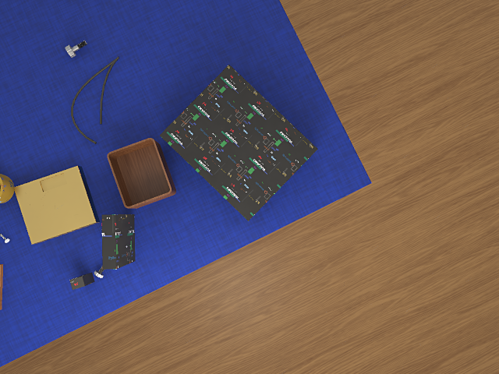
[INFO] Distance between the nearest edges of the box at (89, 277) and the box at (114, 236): 65 millimetres
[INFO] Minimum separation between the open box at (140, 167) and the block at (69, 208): 68 millimetres
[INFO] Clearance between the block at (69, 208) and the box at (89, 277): 89 millimetres
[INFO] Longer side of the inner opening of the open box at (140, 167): 106 millimetres
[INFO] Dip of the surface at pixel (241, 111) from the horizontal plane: 0 degrees
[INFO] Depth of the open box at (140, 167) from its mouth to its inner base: 58 millimetres
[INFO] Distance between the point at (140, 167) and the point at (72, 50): 272 millimetres
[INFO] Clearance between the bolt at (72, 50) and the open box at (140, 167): 218 millimetres
